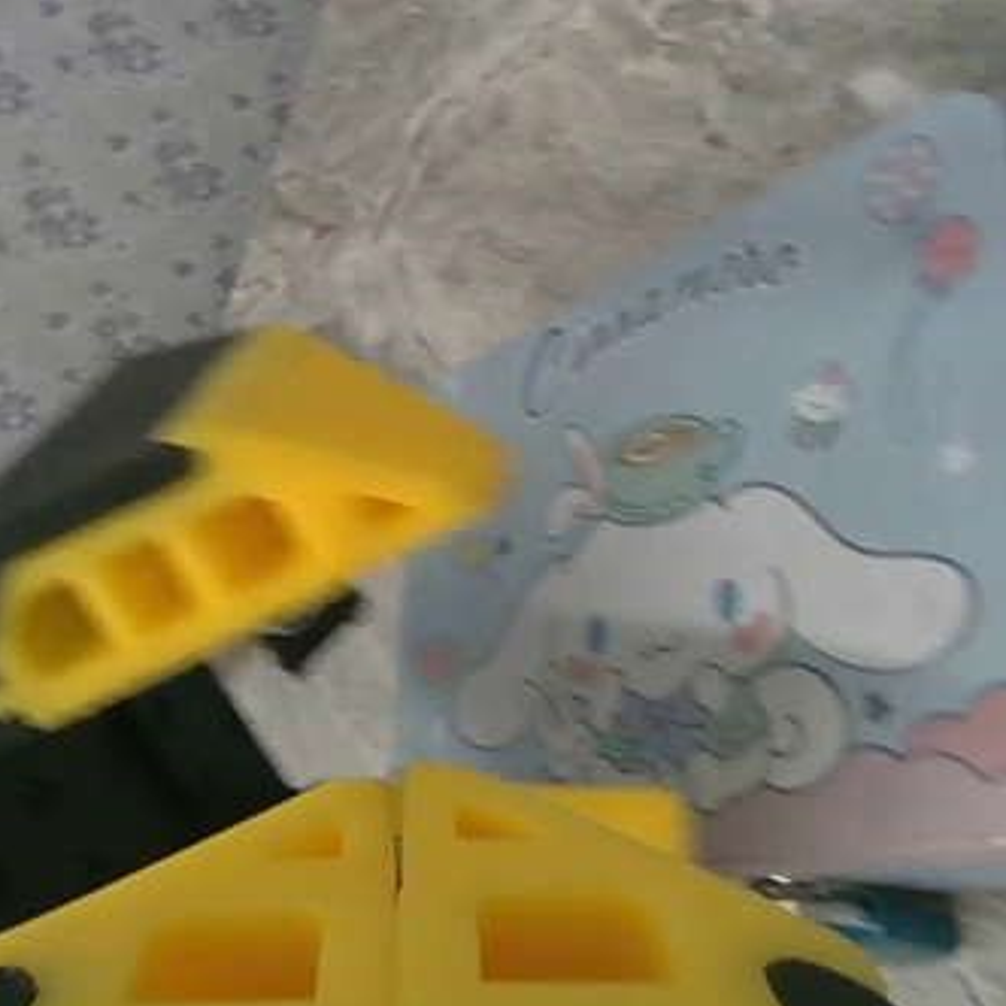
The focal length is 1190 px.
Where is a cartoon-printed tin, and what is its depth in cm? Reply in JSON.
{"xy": [880, 552], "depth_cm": 19.5}
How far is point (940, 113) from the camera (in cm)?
21.2
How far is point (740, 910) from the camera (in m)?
0.069
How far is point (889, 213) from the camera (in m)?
0.215
